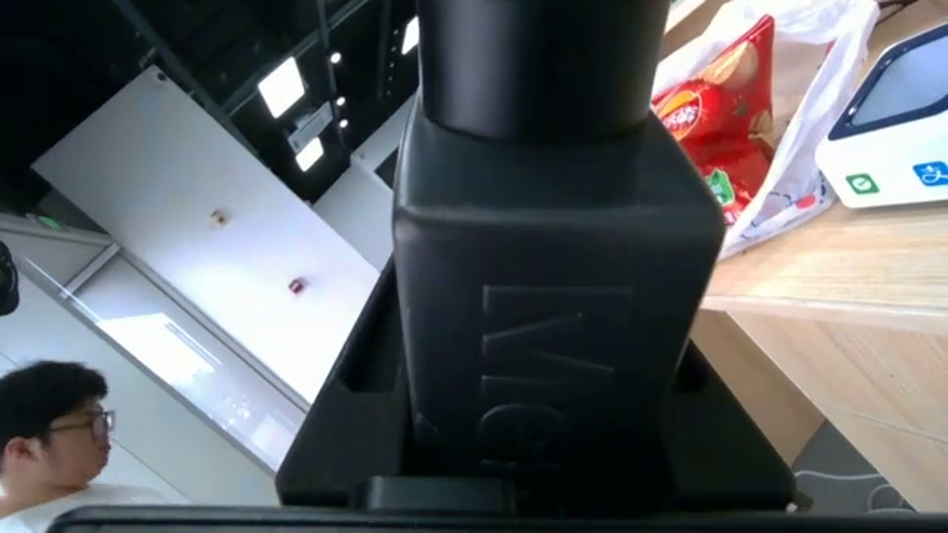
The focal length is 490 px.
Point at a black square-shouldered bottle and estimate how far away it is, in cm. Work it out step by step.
Location: (560, 222)
Edge pixels: (394, 237), (722, 237)
Apparent span = 722 - 394 = 328 px
True span: about 3.5 cm
Depth = focal length * true span / apparent span = 490 * 3.5 / 328 = 5.2 cm
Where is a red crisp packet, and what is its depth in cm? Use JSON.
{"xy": [713, 110], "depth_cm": 46.8}
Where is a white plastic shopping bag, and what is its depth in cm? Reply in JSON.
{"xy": [824, 27], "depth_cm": 43.6}
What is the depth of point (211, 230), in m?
3.207
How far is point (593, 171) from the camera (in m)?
0.056
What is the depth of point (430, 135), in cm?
6.2
